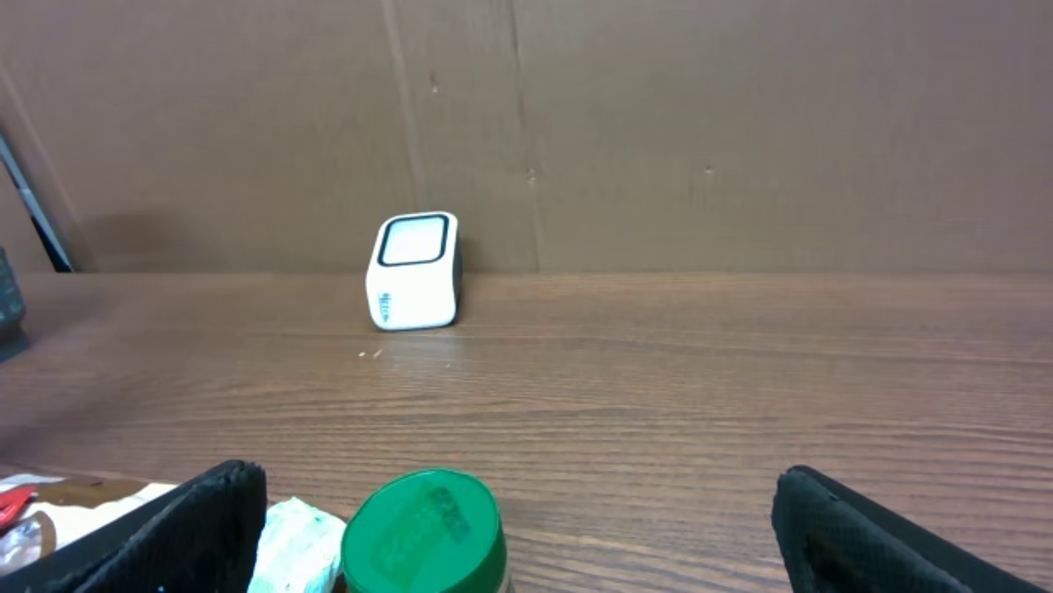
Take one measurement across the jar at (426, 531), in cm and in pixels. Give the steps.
Physical span: about 6.6 cm
Edges: (344, 531), (502, 531)
Apparent span = 502 - 344 = 158 px
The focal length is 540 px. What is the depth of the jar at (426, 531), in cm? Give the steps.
Distance = focal length * physical span / apparent span = 540 * 6.6 / 158 = 22.6 cm
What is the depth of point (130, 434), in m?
0.441
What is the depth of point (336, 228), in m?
0.717
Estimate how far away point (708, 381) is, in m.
0.421
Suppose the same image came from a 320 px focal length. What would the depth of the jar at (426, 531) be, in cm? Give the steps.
Distance = focal length * physical span / apparent span = 320 * 6.6 / 158 = 13.4 cm
